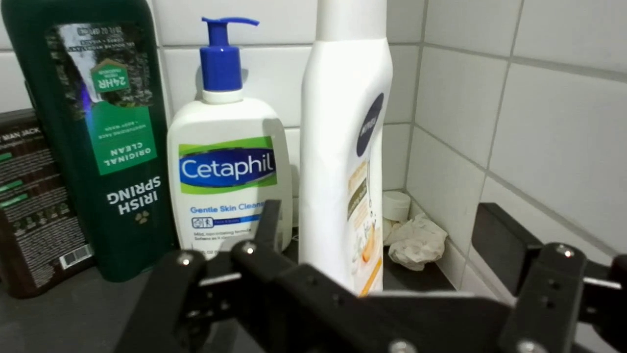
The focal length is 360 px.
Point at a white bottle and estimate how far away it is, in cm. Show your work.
Location: (227, 145)
Edges: (210, 20), (237, 235)
Apparent size = √((237 − 210)² + (235 − 20)²) = 217 px
Actual size ≈ 17.2 cm
Depth = focal length × actual size ÷ apparent size = 360 × 17.2 ÷ 217 = 28.5 cm
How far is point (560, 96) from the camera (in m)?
0.19
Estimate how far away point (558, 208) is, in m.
0.19
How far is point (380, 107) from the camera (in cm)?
22.3
